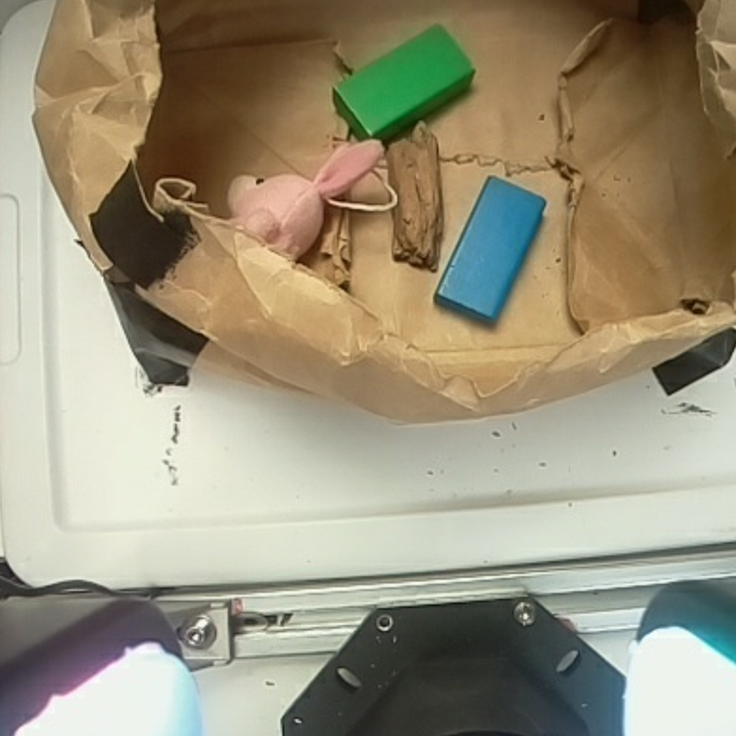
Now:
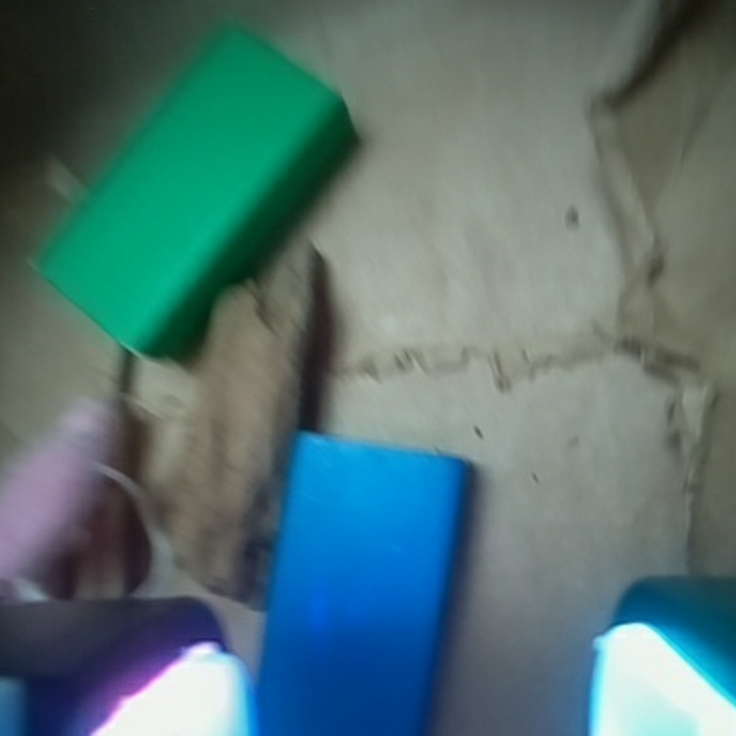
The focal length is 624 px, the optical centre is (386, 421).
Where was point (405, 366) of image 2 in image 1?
[471, 161]
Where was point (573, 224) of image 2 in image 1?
[541, 120]
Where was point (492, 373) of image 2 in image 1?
[504, 169]
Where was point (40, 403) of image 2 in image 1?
[299, 149]
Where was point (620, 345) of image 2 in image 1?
[554, 165]
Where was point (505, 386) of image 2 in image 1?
[509, 174]
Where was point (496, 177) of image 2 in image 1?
[516, 96]
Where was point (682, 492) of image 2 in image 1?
[567, 219]
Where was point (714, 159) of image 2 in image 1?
[595, 105]
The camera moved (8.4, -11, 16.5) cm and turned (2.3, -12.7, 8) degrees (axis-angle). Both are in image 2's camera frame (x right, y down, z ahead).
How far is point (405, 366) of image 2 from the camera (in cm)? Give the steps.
Same point in image 1: (471, 161)
Lens distortion: small
With the camera's turn undone = (471, 161) rotated by (-2.3, 12.7, -8) degrees = (578, 158)
Shift in y = 158 - 366 = -208 px
Pixels from centre = 158 - 421 = -263 px
Depth = (focal length * move down - pixels from centre * move ahead) / shift = (624 * (-11) - (-263) * 16.5) / (-208) = (-6864 - (-4339.5)) / (-208) = -2524.5 / (-208) = 12.1 cm
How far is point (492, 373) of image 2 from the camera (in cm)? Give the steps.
Same point in image 1: (504, 169)
Lens distortion: small
With the camera's turn undone = (504, 169) rotated by (-2.3, 12.7, -8) degrees = (615, 158)
Shift in y = 158 - 373 = -215 px
Pixels from centre = 158 - 421 = -263 px
Depth = (focal length * move down - pixels from centre * move ahead) / shift = (624 * (-11) - (-263) * 16.5) / (-215) = (-6864 - (-4339.5)) / (-215) = -2524.5 / (-215) = 11.7 cm
